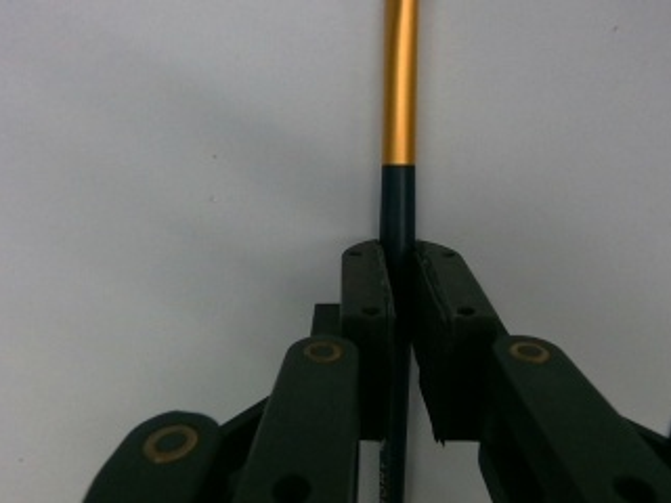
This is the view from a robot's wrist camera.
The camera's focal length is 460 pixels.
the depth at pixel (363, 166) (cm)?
~10.3 cm

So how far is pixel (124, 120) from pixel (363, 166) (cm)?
~5.5 cm

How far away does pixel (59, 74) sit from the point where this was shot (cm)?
~10.4 cm

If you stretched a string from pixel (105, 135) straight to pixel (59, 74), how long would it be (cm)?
~1.6 cm

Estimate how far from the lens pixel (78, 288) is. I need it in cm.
~11.1 cm

